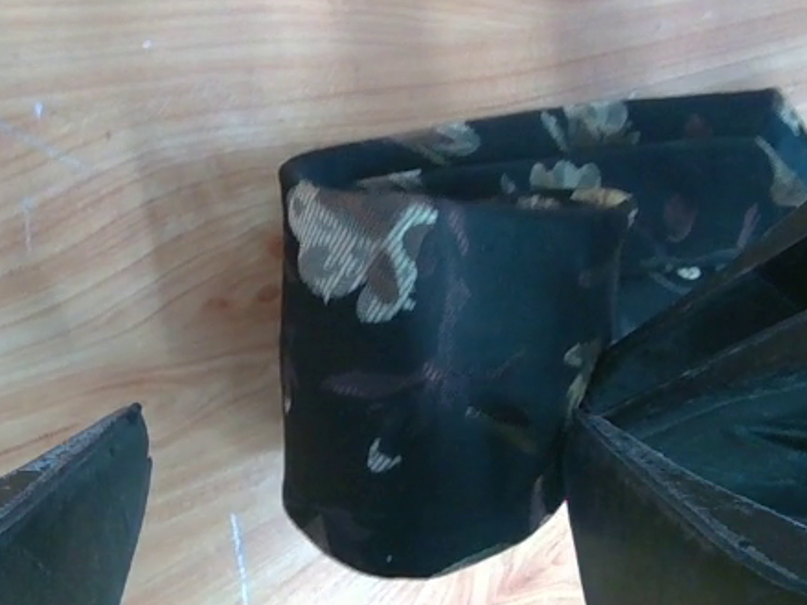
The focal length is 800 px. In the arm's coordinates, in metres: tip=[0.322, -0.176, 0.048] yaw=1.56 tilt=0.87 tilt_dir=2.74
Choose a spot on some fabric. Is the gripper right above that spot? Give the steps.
Fabric: at (497, 236)
Where the gripper would land: (356, 427)
Error right in the image ≈ 0.011 m
Error up in the image ≈ 0.035 m
Image right, in the arm's axes = (cos(yaw), sin(yaw)) = (cos(1.56), sin(1.56)) = (0.011, 1.000)
Image up, in the arm's axes = (-sin(yaw), cos(yaw)) = (-1.000, 0.011)
Move = error right * image right + error up * image up = 0.011 * (0.011, 1.000) + 0.035 * (-1.000, 0.011) = (-0.035, 0.011) m
Target = tip + move = (0.322, -0.176) + (-0.035, 0.011) = (0.287, -0.165) m
Length of the move = sqrt((-0.035)^2 + 0.011^2) = 0.037 m
Lined up (within 0.02 m)? 0.037 >= 0.02, so no
